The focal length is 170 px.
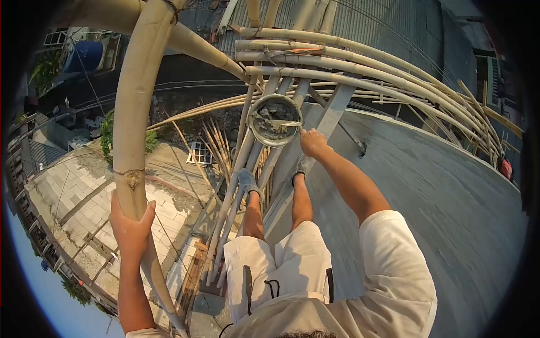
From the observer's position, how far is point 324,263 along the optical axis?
22.54 inches

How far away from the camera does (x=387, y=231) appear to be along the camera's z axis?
228 millimetres

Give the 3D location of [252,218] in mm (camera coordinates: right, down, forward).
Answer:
(-93, 251, 917)

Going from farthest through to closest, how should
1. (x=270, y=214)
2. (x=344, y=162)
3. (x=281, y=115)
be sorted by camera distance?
1. (x=270, y=214)
2. (x=281, y=115)
3. (x=344, y=162)

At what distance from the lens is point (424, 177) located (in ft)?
1.859

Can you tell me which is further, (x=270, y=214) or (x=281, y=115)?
(x=270, y=214)

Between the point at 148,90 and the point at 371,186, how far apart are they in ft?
1.374

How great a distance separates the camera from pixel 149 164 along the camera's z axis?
4082 mm

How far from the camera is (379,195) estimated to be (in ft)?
1.000

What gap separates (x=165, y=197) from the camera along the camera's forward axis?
10.868 feet

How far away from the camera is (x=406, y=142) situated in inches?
29.28

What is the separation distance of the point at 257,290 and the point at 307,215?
1.476 feet

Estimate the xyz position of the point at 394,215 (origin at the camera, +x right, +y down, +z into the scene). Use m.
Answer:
(0.228, 0.078, 0.248)

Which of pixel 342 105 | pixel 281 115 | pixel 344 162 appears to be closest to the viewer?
pixel 344 162

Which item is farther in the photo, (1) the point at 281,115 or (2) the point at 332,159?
(1) the point at 281,115

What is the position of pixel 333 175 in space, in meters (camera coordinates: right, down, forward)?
(0.159, 0.008, 0.415)

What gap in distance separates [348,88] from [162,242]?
3.202m

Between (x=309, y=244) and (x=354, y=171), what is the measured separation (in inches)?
15.82

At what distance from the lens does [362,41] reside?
3.217m

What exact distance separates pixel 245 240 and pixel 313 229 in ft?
0.993

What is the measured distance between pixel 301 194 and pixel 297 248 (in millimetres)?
362

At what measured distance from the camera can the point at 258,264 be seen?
60.7 cm

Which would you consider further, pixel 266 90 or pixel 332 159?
pixel 266 90
